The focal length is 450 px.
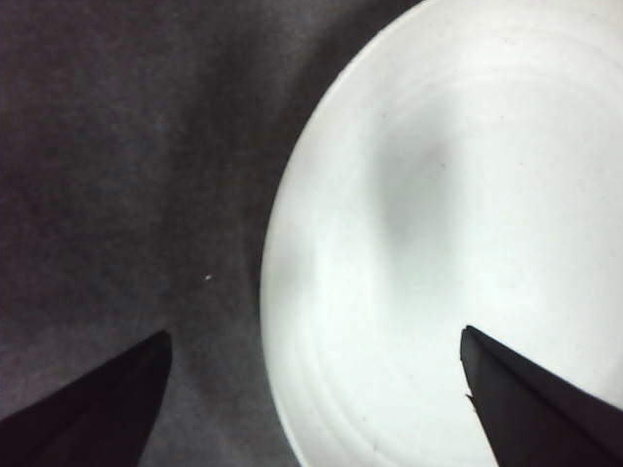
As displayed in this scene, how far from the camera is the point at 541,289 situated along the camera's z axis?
17.6 cm

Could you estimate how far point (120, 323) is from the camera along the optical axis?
0.464 ft

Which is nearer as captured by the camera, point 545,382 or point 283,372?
point 545,382

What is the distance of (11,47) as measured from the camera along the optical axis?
12.8 centimetres

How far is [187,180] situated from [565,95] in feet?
0.466

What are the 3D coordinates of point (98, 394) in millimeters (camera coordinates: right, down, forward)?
(-42, 32, 89)

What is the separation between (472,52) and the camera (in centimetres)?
15.1

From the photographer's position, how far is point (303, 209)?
0.435 feet

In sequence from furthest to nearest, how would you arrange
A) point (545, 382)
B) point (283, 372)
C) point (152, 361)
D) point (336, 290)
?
1. point (336, 290)
2. point (283, 372)
3. point (152, 361)
4. point (545, 382)

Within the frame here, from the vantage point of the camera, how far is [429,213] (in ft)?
0.530

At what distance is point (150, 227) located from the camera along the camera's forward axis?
14.1cm

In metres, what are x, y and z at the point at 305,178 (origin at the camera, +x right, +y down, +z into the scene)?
(-0.002, -0.016, 0.128)

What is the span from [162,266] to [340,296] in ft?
0.194

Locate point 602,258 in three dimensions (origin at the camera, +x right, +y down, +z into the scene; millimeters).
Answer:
(119, 10, 181)

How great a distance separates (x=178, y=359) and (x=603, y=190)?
0.173m

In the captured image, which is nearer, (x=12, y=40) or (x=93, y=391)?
(x=93, y=391)

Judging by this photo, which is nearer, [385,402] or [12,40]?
[12,40]

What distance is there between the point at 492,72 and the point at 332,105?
69 millimetres

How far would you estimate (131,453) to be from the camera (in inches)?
4.04

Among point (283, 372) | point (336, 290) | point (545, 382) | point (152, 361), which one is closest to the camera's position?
point (545, 382)

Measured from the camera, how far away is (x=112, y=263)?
0.139 m

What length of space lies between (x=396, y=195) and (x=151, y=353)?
0.309ft

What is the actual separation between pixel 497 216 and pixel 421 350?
58 millimetres
